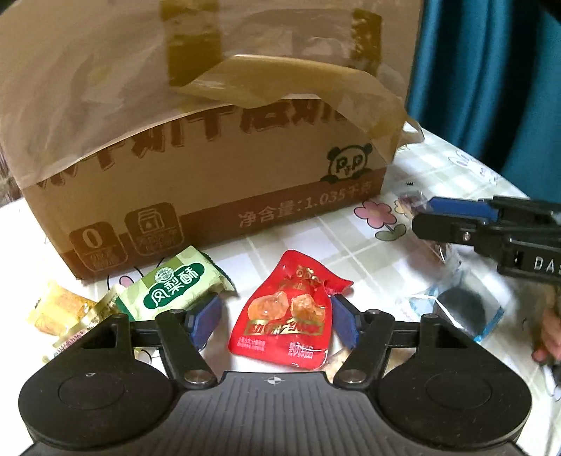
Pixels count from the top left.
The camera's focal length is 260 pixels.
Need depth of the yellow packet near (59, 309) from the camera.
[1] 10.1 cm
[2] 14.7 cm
[2] 14.7 cm
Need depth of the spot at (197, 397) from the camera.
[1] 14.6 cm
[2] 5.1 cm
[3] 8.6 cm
[2] 5.1 cm
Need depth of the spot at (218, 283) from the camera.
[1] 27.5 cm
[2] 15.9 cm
[2] 15.9 cm
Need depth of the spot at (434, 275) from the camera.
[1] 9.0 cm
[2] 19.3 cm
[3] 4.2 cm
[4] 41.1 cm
[2] 19.3 cm
